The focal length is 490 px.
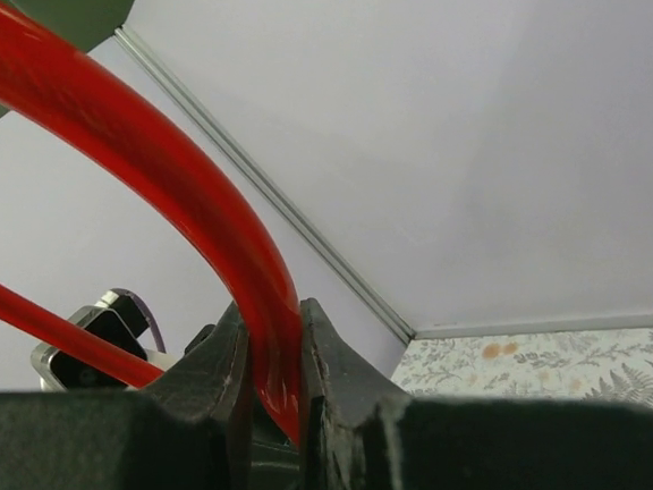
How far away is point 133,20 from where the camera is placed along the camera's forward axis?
3.085ft

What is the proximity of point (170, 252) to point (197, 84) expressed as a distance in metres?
0.347

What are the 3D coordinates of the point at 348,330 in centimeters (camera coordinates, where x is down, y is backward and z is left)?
(19.9, -115.1, -4.9)

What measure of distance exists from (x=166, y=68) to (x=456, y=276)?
2.368ft

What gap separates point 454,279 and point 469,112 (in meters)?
0.379

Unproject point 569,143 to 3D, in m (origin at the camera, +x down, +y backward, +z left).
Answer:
(-0.134, -0.678, -0.319)

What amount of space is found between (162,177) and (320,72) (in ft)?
2.515

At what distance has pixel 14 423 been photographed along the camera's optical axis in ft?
0.101

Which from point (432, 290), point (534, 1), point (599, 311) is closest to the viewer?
point (534, 1)

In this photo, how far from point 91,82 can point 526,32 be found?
0.641m

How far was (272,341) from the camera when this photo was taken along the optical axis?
111 millimetres

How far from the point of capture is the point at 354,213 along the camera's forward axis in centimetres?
101.2

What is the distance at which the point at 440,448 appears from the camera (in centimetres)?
3.2

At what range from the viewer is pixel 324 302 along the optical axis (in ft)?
3.694

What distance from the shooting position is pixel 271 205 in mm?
1090

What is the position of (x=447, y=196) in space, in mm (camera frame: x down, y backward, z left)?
(-82, -852, -202)

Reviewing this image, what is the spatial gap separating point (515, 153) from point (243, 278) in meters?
0.704

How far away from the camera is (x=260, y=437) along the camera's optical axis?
19.9 centimetres

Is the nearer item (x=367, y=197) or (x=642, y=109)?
(x=642, y=109)

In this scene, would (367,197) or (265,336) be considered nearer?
(265,336)

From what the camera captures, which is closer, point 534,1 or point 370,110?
point 534,1

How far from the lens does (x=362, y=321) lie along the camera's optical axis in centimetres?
117.5

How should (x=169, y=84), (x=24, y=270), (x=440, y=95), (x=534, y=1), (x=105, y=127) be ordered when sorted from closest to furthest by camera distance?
(x=105, y=127), (x=534, y=1), (x=440, y=95), (x=24, y=270), (x=169, y=84)
